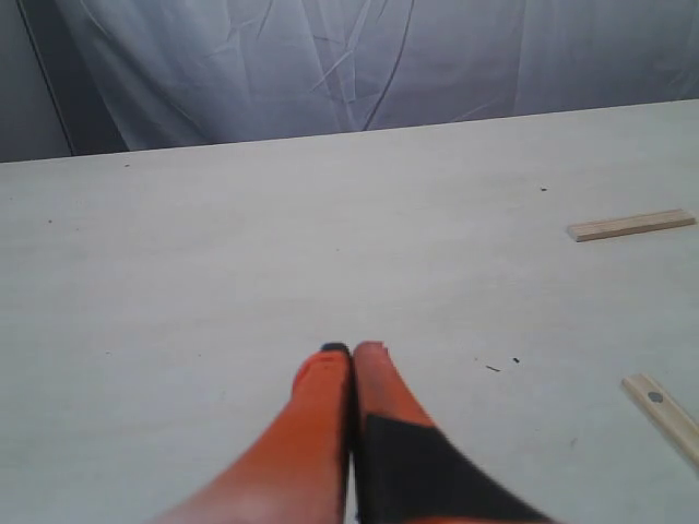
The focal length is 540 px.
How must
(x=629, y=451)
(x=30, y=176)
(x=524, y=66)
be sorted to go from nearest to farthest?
(x=629, y=451), (x=30, y=176), (x=524, y=66)

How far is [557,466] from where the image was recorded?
28.9 centimetres

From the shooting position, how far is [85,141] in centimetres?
97.4

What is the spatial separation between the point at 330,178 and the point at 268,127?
28.8 cm

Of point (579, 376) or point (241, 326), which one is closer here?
point (579, 376)

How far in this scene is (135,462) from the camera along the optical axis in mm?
302

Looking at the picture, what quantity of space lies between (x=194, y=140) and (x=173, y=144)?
4.4cm

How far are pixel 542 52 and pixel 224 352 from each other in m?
0.663

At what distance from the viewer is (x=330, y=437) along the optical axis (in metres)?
0.079

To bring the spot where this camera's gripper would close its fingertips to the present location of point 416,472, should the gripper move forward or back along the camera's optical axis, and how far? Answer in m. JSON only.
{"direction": "back", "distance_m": 0.050}

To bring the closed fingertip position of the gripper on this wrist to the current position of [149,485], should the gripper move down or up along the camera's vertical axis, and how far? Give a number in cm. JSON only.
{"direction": "down", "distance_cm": 10.0}

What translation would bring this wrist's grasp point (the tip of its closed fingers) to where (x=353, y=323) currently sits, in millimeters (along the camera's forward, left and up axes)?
(268, -2, -30)

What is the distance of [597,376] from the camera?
1.113ft

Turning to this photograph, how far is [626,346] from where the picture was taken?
35.9cm

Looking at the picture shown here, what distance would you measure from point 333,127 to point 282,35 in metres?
0.155

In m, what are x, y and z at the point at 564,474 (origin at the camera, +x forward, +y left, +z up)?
(0.286, -0.113, -0.124)

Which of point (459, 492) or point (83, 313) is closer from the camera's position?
point (459, 492)

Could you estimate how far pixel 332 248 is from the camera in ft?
1.539

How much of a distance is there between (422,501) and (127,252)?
1.518ft

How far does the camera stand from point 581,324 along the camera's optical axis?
0.378 metres

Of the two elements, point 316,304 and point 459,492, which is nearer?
point 459,492

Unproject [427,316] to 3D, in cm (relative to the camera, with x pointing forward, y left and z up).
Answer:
(39.2, -5.8, -5.7)

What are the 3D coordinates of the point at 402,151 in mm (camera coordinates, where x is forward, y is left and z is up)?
(635, -64, 103)

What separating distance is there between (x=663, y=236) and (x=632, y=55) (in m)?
0.472

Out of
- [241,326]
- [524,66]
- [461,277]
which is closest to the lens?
[241,326]

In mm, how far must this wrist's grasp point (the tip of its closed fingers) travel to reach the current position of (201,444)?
225

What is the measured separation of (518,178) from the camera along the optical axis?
563 mm
